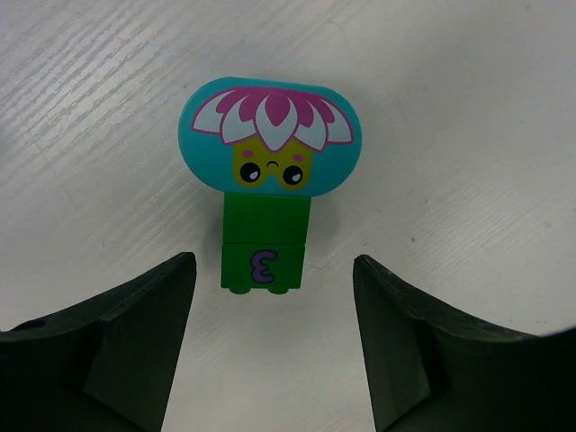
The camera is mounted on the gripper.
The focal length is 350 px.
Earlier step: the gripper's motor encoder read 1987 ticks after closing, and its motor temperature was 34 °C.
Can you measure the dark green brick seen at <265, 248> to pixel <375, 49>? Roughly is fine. 9 cm or so.
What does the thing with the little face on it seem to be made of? Smooth, hard plastic
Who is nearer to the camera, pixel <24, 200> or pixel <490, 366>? Pixel <490, 366>, it seems.
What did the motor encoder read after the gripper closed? The motor encoder read 1987 ticks after the gripper closed.
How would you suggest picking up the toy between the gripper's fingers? Grip the narrow green part gently
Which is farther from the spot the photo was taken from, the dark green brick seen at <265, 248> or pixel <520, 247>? pixel <520, 247>
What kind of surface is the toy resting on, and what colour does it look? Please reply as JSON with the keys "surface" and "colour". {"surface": "plain, flat surface", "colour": "light grey"}
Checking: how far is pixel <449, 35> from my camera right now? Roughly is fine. Its depth is about 15 cm.
